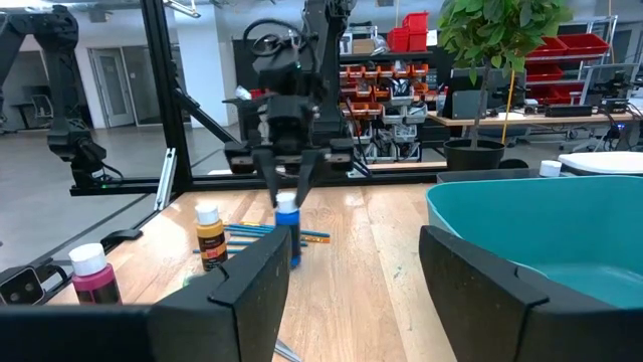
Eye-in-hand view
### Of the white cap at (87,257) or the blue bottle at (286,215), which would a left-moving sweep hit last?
the white cap

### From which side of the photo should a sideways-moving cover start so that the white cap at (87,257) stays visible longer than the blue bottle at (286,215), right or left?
right

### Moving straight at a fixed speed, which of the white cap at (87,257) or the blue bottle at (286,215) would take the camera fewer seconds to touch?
the white cap

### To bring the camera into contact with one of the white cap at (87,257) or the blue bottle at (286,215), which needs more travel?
the blue bottle

